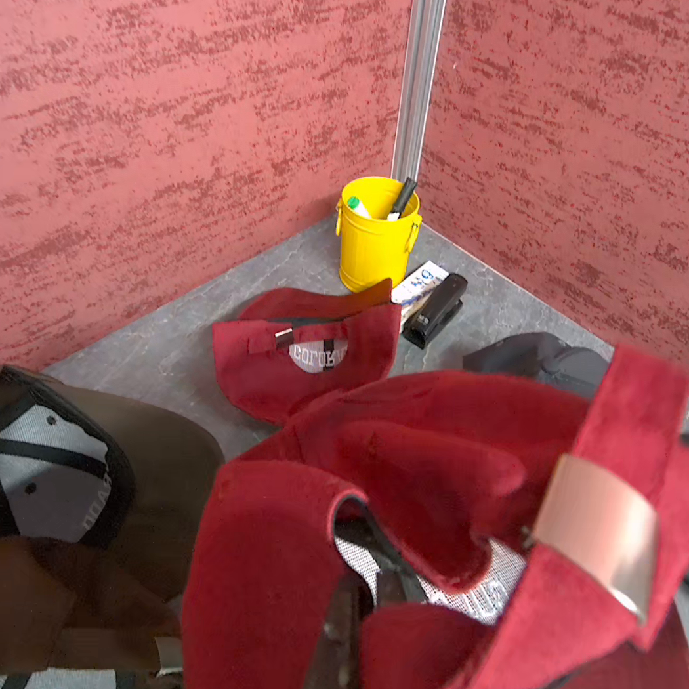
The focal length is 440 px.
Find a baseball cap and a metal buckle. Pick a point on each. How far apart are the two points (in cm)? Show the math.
Baseball cap: pixel (307, 344), depth ~ 51.9 cm
Metal buckle: pixel (596, 519), depth ~ 7.9 cm
Gap across the image ~ 11.4 cm
Depth gap = 51.9 - 7.9 = 44.0 cm
Straight-line distance = sqrt(gap across the image**2 + depth gap**2) = sqrt(11.4**2 + 44.0**2) = 45.5 cm
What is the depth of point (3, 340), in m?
0.451
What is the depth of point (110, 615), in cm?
27.5
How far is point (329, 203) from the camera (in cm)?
68.9
